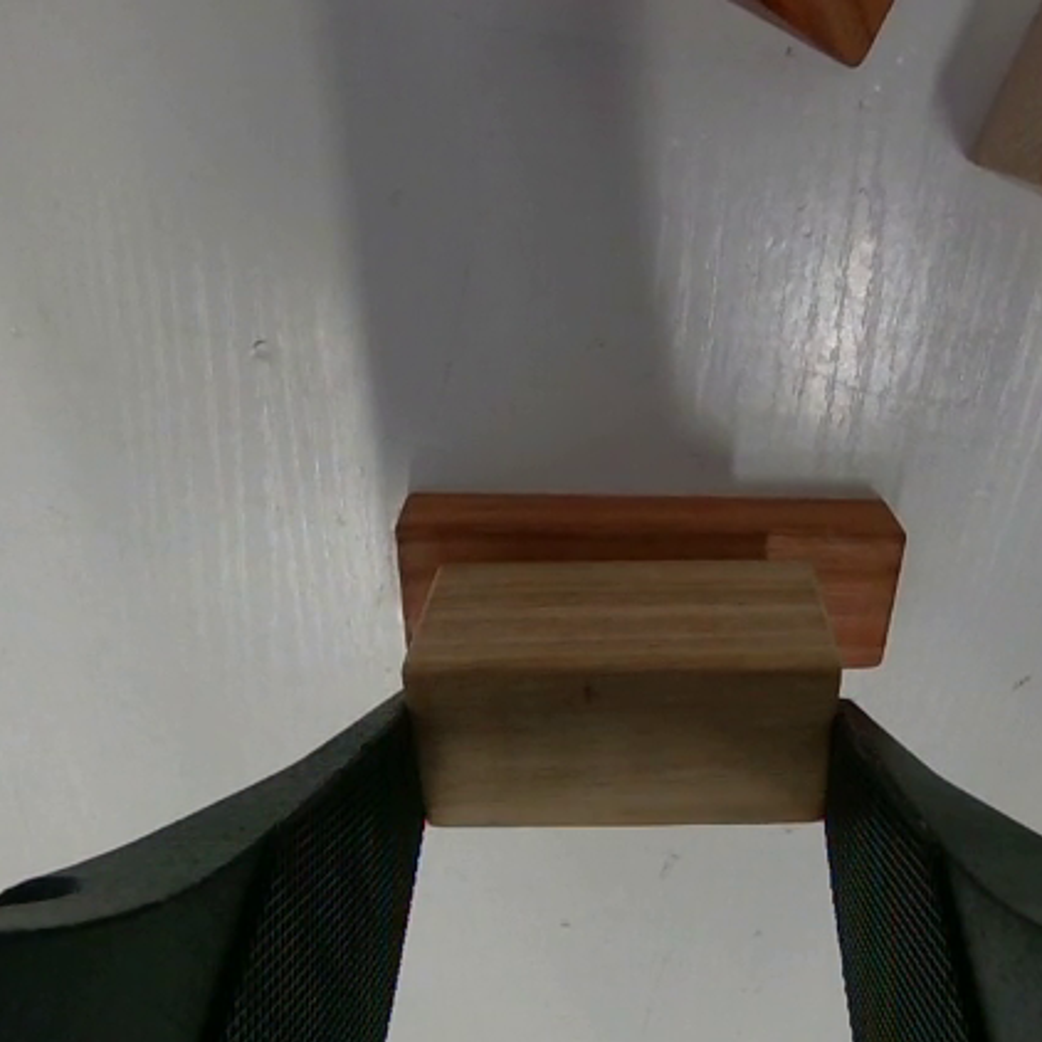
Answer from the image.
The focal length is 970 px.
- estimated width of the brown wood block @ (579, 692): 4 cm
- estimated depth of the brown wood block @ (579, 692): 13 cm
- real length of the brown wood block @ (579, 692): 6 cm
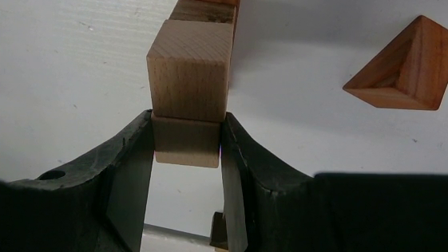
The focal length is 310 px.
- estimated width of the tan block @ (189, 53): 3 cm
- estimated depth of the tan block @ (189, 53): 11 cm
